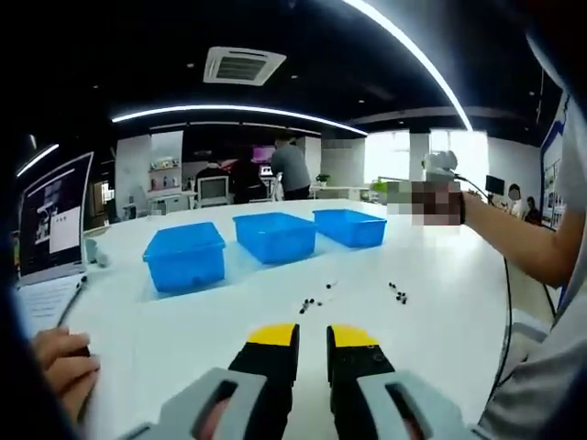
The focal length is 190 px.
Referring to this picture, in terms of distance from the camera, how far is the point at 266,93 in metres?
2.661

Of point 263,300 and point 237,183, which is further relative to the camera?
point 237,183

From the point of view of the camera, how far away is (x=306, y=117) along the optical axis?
382.9 cm

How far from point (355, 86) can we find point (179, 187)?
3.710m

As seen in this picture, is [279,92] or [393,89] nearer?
[393,89]

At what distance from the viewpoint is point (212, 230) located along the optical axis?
0.347 metres

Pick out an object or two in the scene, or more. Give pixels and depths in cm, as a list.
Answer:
- white table [440,302]: 19.5 cm
- resistors [312,301]: 21.4 cm

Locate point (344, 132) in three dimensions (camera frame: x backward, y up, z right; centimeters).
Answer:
(-474.5, 293.0, 105.2)

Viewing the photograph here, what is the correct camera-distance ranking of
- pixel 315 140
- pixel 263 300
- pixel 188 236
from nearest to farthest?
pixel 263 300, pixel 188 236, pixel 315 140

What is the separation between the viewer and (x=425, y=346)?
0.133 meters

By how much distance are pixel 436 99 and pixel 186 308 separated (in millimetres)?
4135

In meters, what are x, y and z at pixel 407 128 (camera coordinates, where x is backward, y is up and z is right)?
(-3.853, 2.769, 2.570)

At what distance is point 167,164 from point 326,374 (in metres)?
4.176

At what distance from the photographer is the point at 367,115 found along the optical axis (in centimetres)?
364.4

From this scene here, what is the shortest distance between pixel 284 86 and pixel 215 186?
6.629 ft

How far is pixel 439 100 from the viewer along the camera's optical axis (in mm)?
2201

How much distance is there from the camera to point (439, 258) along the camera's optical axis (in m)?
0.334

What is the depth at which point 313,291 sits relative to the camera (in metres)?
0.239
